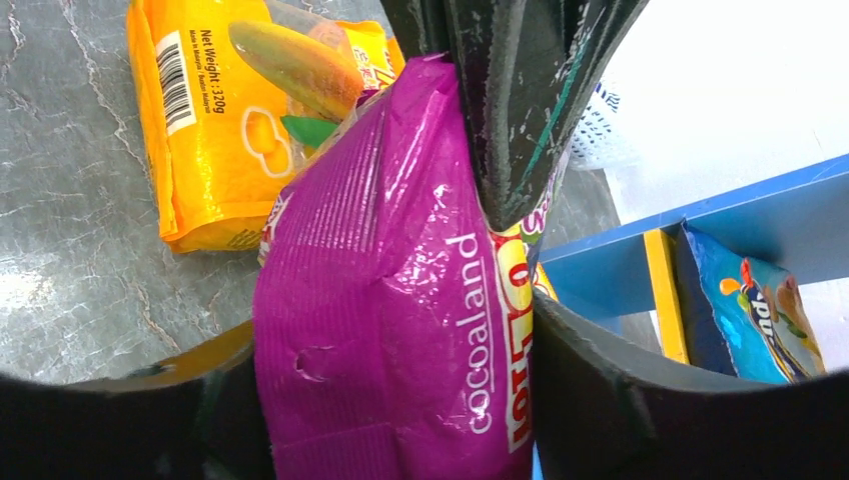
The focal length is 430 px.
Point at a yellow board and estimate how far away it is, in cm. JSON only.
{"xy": [659, 242], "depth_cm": 31.6}
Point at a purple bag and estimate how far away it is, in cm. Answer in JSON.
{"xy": [393, 310], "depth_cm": 7.7}
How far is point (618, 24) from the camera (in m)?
0.086
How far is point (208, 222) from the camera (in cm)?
18.7
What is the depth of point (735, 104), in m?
0.567
